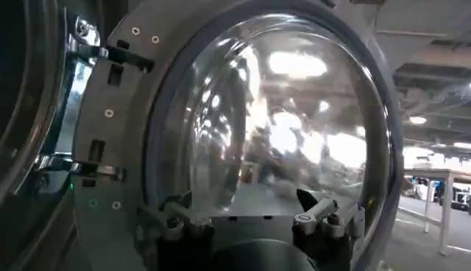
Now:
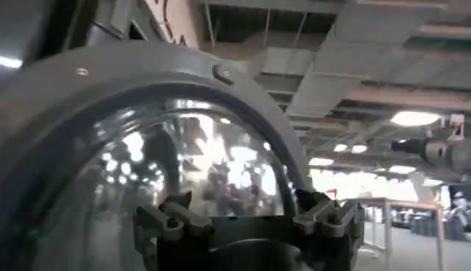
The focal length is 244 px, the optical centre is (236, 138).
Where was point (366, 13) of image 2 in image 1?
out of view
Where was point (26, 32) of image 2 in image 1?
out of view
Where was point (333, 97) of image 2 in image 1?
[395, 60]
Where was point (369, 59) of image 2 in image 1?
[449, 12]
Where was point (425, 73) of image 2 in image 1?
out of view
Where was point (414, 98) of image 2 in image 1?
out of view
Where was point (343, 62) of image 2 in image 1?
[413, 18]
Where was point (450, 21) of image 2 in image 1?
out of view
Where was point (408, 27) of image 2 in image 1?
out of view
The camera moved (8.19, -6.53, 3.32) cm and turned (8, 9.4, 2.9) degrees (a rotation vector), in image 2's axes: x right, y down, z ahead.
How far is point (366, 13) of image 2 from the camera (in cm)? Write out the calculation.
Match in image 1: out of view, so can't triangulate
Depth: about 343.4 cm
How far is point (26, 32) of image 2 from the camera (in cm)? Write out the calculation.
Match in image 1: out of view, so can't triangulate
Depth: about 29.5 cm
